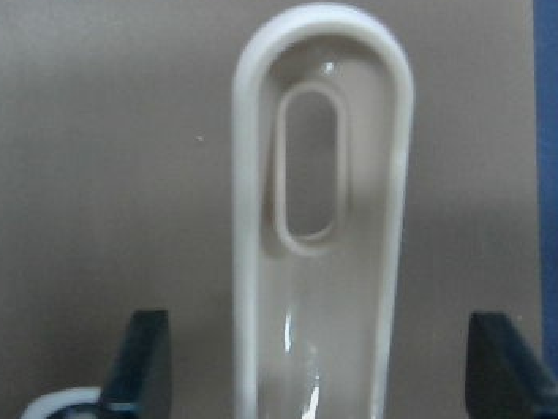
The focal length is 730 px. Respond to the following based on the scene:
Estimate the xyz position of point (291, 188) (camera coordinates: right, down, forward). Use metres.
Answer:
(0.004, -0.006, 0.219)

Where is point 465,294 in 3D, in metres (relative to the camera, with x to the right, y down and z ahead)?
(0.057, 0.026, 0.226)

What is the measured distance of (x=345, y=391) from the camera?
0.167m

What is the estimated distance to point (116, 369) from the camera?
12.4 cm

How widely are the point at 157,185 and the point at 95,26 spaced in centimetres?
5.0

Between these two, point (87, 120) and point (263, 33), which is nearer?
point (263, 33)

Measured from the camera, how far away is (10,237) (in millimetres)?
213

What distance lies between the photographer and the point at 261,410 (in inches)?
6.70

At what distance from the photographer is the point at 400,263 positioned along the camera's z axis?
0.735 ft

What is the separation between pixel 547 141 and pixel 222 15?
10.6cm

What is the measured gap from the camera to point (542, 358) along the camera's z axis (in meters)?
0.230

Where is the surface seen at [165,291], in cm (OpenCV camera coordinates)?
(-3.4, 2.4, 21.8)

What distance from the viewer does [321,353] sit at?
0.166m

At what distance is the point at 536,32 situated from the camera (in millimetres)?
222

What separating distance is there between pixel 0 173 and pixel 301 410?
0.111 meters

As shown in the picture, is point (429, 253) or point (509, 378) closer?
point (509, 378)

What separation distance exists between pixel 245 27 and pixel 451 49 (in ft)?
0.204

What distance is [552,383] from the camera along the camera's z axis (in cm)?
12.1

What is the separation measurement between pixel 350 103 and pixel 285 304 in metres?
0.046

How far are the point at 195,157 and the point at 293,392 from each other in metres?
0.079
